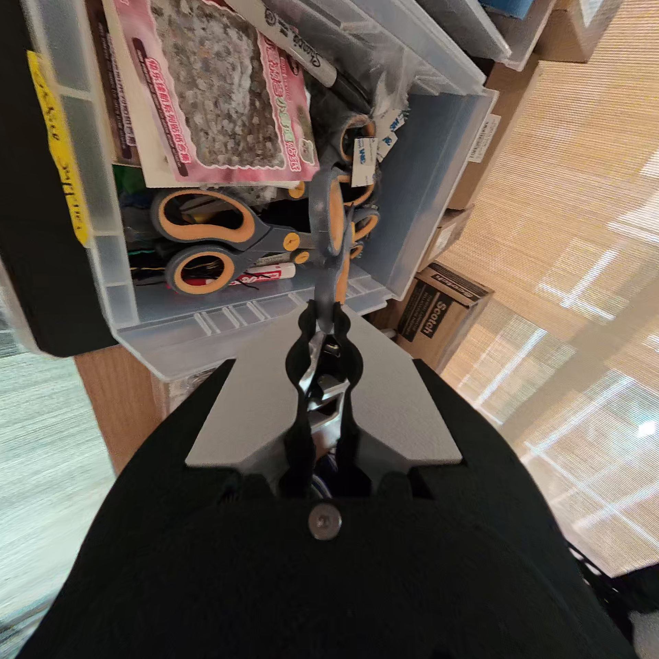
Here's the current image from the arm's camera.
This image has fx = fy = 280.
Am I right that the point at (426, 275) is closer to the camera than the point at (315, 193), or not?
Answer: No
Am I right that the point at (53, 242) is closer to the camera than the point at (474, 52), or not?
Answer: Yes
Am I right that the point at (497, 523) is closer to the camera than the point at (579, 397), or not?
Answer: Yes
Checking: how far is the point at (426, 275) from the point at (579, 397), in m? Just the number.
Answer: 0.399
Please compute the straight-line distance between the point at (6, 31) and the point at (315, 193). I need it in m. Just the number.
Answer: 0.159
Straight-line distance, the point at (474, 52) to the point at (497, 523), in m? Just the number.
Answer: 0.348
Depth of the point at (6, 31) from the viewer, in m? Just the number.
Answer: 0.126
